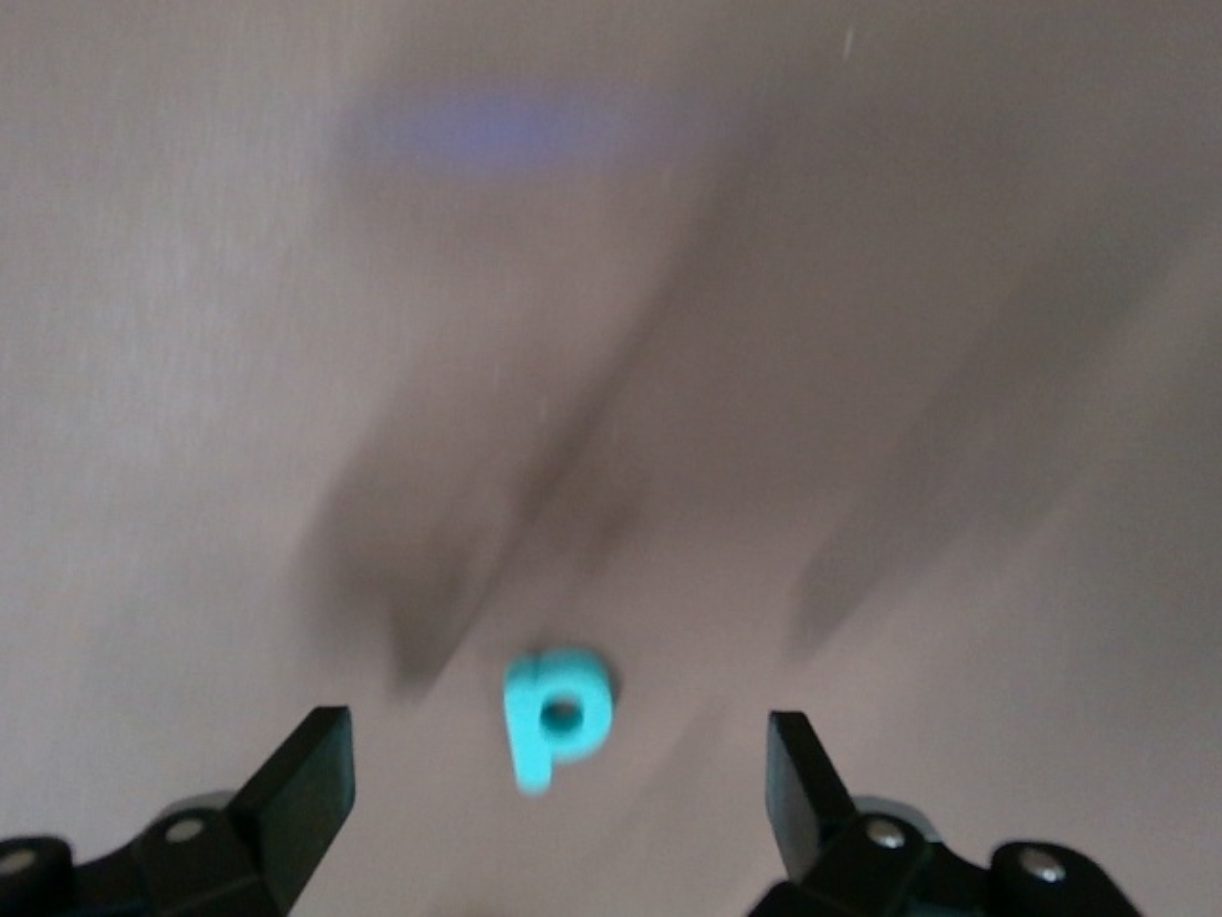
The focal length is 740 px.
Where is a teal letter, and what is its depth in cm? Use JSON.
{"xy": [558, 692], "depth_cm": 17.3}
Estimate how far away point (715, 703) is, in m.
0.186
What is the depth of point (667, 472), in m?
0.162
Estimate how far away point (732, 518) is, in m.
0.168
